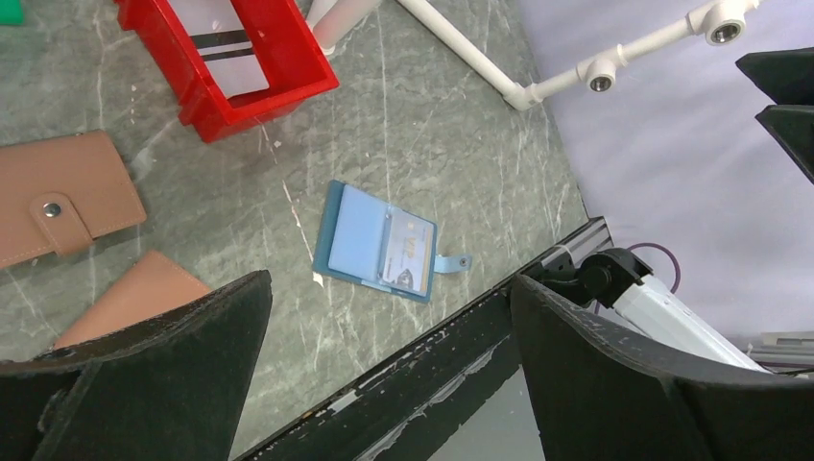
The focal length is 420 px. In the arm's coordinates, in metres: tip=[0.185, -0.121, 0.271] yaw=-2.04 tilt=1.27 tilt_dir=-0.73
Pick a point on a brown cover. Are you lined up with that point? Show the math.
Brown cover: at (66, 172)
Going straight down, the gripper lands at: (200, 320)
Gap right in the picture ≈ -0.107 m
Gap up in the picture ≈ 0.094 m
Picture right, in the arm's axes = (cos(yaw), sin(yaw)) = (cos(-2.04), sin(-2.04)) = (-0.452, -0.892)
Picture up, in the arm's axes = (-sin(yaw), cos(yaw)) = (0.892, -0.452)
Move = gap right × picture right + gap up × picture up = -0.107 × (-0.452, -0.892) + 0.094 × (0.892, -0.452) = (0.132, 0.053) m
Target = tip + move = (0.185, -0.121) + (0.132, 0.053) = (0.317, -0.068) m
Distance to move = √(0.132² + 0.053²) = 0.142 m
Lined up (within 0.02 m)? 0.142 ≥ 0.02, so no
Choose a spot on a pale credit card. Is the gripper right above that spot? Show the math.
Pale credit card: at (405, 263)
Going straight down, the gripper lands at: (200, 320)
Gap right in the picture ≈ 0.211 m
Gap up in the picture ≈ 0.077 m
Picture right, in the arm's axes = (cos(yaw), sin(yaw)) = (cos(-2.04), sin(-2.04)) = (-0.452, -0.892)
Picture up, in the arm's axes = (-sin(yaw), cos(yaw)) = (0.892, -0.452)
Move = gap right × picture right + gap up × picture up = 0.211 × (-0.452, -0.892) + 0.077 × (0.892, -0.452) = (-0.027, -0.223) m
Target = tip + move = (0.185, -0.121) + (-0.027, -0.223) = (0.158, -0.344) m
Distance to move = √((-0.027)² + (-0.223)²) = 0.225 m
Lined up (within 0.02 m)? 0.225 ≥ 0.02, so no
